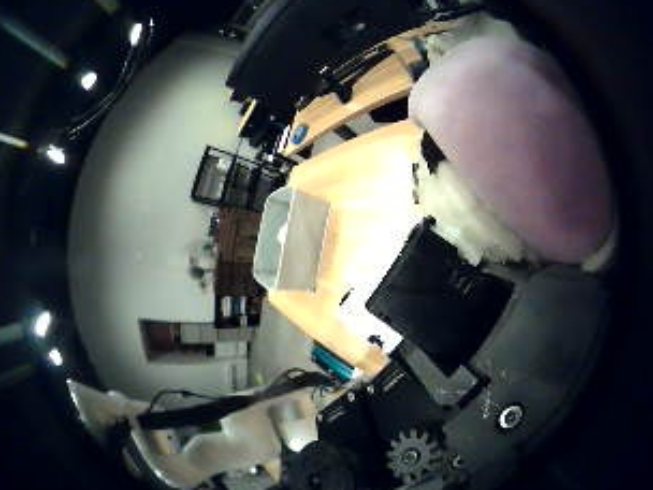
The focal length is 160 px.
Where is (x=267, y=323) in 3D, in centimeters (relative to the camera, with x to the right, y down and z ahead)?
(-99.1, 133.6, 247.4)

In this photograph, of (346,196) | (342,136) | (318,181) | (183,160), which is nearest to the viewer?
(346,196)

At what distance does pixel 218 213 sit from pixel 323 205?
2417 millimetres

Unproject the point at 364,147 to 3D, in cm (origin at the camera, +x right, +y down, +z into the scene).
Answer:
(13.4, -34.1, 50.4)

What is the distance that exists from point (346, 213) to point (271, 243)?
358mm

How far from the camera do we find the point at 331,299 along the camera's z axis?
514 mm

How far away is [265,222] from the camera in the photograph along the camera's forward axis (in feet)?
2.133

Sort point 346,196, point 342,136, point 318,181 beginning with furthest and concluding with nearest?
point 342,136
point 318,181
point 346,196

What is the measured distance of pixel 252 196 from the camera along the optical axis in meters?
2.501

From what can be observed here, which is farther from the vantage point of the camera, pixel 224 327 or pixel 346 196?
pixel 224 327

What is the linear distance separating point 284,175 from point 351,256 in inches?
110.92

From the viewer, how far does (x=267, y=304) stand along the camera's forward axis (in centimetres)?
255.2

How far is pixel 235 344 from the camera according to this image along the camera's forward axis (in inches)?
104.44

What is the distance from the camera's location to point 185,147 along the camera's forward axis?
1.808 meters

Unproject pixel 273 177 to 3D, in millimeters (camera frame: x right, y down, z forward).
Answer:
(-1014, -1314, 2891)

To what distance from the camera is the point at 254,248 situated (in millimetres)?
2443

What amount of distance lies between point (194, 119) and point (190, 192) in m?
1.422

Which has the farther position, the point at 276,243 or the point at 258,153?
the point at 258,153

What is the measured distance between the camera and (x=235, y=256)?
7.359ft

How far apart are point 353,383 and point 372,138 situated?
77.0 centimetres

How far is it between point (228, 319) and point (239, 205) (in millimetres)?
1990

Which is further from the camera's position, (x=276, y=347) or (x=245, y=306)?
(x=245, y=306)

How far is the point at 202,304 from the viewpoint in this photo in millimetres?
2131
